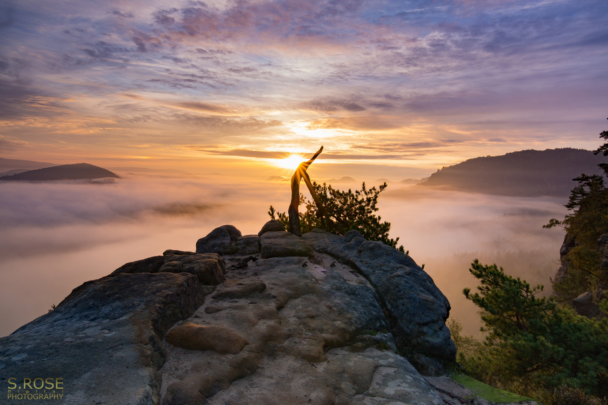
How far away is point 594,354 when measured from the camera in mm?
14875

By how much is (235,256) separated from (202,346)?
9.07m

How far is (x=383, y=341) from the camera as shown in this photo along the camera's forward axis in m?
10.7

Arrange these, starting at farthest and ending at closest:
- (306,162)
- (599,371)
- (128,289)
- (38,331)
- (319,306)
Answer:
1. (306,162)
2. (599,371)
3. (319,306)
4. (128,289)
5. (38,331)

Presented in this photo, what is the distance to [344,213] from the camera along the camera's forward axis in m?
26.6

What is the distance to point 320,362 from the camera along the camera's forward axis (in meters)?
8.54

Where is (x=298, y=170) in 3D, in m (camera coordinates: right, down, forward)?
(-0.40, -2.38, 21.23)

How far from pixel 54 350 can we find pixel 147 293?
2.79 meters

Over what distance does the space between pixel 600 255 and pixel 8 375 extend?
4923 centimetres

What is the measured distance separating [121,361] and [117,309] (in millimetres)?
2260

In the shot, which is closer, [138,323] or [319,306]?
[138,323]

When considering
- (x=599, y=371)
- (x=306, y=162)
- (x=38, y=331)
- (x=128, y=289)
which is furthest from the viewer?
(x=306, y=162)

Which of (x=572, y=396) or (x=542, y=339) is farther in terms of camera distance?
(x=542, y=339)

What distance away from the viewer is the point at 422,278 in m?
14.7

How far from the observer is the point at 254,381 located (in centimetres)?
736

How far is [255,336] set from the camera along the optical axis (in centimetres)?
883

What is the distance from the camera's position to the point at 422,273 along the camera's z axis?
1520 cm

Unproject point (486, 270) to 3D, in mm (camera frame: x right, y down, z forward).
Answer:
(11104, 4151, 17625)

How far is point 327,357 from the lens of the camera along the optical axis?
29.3 ft

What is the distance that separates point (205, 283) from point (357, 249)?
9.52 meters

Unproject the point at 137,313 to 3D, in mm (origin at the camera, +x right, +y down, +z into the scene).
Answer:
(-4878, 3250, 8477)

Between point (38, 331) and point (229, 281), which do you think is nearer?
point (38, 331)

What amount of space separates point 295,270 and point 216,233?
697cm
